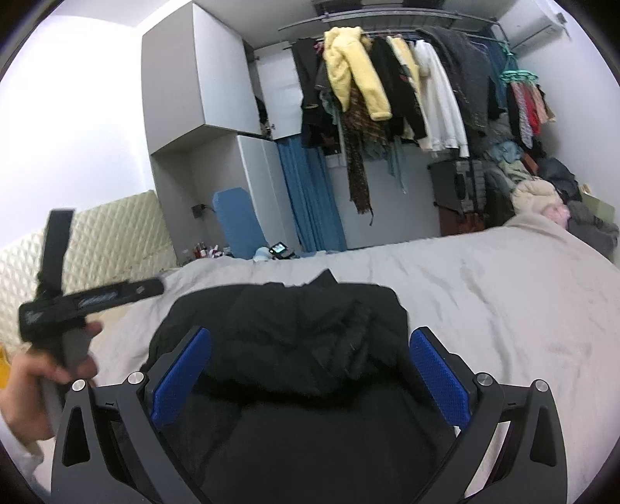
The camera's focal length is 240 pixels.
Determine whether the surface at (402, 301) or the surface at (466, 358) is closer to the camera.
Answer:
The surface at (466, 358)
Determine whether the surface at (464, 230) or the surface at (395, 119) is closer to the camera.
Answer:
The surface at (395, 119)
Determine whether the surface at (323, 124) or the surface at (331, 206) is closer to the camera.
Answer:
The surface at (323, 124)
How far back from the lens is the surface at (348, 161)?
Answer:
135 cm
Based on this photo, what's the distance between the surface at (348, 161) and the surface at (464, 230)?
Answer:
104 cm
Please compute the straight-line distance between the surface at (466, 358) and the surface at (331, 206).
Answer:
200 cm
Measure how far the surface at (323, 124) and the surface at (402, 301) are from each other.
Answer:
150 cm
